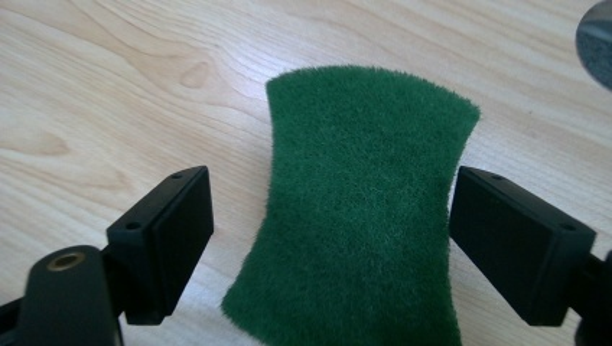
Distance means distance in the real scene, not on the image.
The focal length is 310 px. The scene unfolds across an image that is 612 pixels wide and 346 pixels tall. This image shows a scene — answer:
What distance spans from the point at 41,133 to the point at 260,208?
4.42 inches

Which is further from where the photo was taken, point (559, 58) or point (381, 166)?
point (559, 58)

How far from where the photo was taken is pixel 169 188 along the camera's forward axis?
8.2cm

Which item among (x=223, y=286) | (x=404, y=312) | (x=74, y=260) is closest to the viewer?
(x=74, y=260)

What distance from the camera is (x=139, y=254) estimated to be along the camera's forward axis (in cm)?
6.4

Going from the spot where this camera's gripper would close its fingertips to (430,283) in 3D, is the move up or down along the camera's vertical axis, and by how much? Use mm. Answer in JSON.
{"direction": "down", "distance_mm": 27}

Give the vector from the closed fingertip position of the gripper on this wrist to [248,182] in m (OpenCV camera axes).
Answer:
(-0.033, -0.002, 0.023)

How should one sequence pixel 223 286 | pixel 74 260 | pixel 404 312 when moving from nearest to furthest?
pixel 74 260, pixel 404 312, pixel 223 286

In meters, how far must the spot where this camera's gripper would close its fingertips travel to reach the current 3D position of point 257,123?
0.05

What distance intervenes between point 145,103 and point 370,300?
129 millimetres

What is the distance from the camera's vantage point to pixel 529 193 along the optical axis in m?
0.08

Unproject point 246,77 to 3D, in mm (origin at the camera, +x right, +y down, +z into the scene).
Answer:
(-27, -44, 144)

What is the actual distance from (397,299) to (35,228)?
0.511 ft

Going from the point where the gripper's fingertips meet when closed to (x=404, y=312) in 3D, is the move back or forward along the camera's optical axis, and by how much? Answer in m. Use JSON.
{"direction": "back", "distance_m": 0.018}

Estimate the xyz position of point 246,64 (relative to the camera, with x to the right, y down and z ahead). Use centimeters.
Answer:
(-2.7, -5.0, 14.5)

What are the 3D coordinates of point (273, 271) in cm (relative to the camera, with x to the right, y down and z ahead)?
(-1.0, 3.2, 10.0)

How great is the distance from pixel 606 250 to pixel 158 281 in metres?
0.16

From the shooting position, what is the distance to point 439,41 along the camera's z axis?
0.456 ft

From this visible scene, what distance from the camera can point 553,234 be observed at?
0.203 ft

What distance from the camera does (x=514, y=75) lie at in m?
0.13

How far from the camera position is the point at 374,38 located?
0.14 meters

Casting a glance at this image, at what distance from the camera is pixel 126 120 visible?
145 mm

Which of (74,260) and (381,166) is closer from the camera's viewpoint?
(74,260)

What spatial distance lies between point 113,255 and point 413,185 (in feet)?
0.28

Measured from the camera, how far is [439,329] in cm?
9.4

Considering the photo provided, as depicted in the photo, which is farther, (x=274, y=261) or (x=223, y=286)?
(x=223, y=286)

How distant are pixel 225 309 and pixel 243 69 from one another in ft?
0.33
